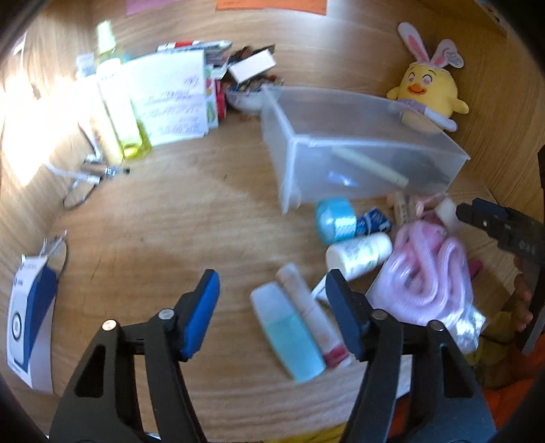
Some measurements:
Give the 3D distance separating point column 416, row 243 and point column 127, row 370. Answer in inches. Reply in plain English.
roughly 7.6 inches
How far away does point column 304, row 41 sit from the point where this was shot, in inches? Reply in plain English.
Roughly 11.7 inches.
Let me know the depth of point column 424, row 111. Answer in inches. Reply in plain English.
Looks like 11.2 inches.
